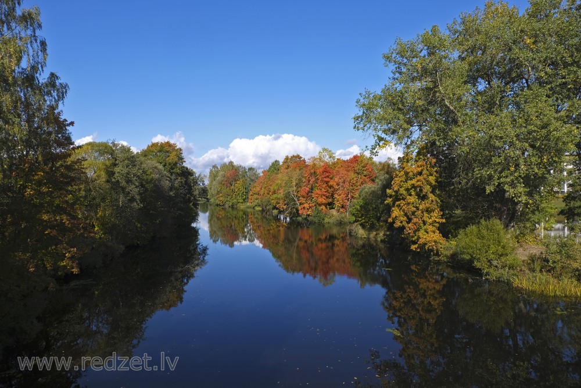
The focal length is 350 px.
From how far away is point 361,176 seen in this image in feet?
199

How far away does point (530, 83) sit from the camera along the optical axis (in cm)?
2502

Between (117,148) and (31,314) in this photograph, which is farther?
(117,148)

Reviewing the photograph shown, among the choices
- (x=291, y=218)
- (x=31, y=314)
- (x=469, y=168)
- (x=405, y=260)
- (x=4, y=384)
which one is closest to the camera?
(x=4, y=384)

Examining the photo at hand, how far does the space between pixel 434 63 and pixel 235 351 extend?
76.5 feet

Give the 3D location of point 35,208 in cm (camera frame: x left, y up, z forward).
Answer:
(1083, -62, 1502)

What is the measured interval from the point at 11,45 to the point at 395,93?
23.9 m

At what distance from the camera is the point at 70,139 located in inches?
846

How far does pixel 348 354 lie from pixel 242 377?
446cm

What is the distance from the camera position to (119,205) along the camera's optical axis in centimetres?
3322

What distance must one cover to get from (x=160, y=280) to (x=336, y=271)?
13812 millimetres

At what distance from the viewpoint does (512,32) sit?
23781 mm

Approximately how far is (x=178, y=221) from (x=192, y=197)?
1643 centimetres

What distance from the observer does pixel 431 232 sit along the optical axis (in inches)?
1200

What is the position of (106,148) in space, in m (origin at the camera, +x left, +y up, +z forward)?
(18.50, 4.60, 35.41)

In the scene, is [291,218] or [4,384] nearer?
[4,384]

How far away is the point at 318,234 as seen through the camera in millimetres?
50750

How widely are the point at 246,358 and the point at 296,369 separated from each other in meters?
2.14

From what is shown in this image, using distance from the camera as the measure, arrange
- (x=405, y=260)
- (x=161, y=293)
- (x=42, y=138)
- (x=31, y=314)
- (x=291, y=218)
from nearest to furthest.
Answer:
(x=31, y=314), (x=42, y=138), (x=161, y=293), (x=405, y=260), (x=291, y=218)

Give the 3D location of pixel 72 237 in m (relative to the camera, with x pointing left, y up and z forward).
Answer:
(13.20, -2.64, 21.36)

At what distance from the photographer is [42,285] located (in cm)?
1522

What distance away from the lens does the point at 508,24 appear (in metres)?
24.4

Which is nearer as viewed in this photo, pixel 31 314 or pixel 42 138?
pixel 31 314
